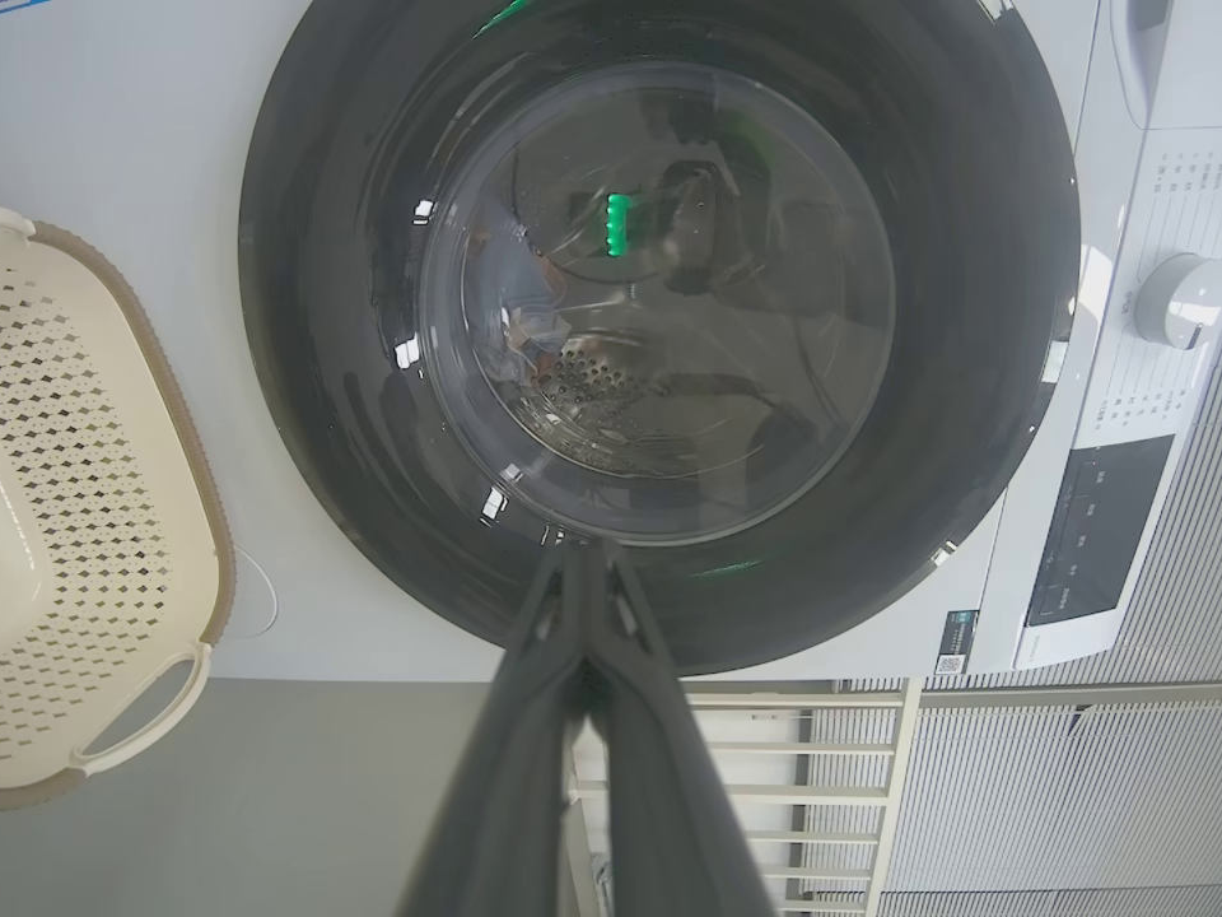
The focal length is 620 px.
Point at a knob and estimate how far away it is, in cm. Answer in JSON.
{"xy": [1193, 284], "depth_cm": 37.0}
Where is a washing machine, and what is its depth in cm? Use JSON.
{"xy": [730, 284], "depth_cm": 39.7}
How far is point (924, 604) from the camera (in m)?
0.488
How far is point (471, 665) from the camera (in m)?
0.553
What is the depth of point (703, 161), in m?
0.370
